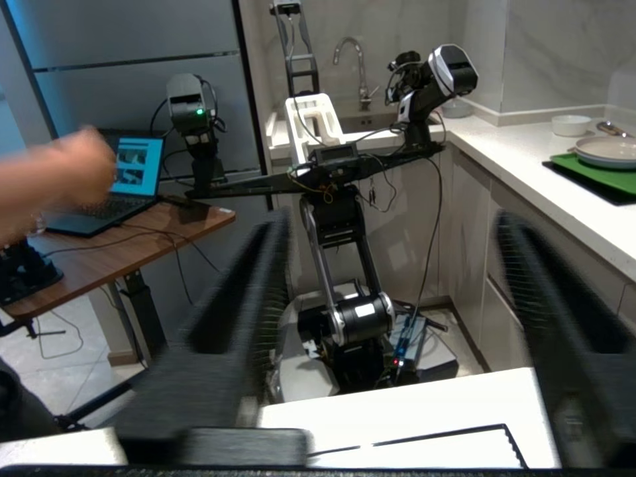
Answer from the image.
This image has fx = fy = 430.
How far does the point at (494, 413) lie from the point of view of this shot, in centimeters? Around 43.5 cm.
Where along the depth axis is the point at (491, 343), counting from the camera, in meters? Around 1.419 m.
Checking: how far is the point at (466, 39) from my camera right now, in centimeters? Around 166.5 cm.
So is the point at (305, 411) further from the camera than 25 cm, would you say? Yes.
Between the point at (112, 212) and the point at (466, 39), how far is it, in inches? Around 55.7 in.
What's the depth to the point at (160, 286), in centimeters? Around 177.2 cm.
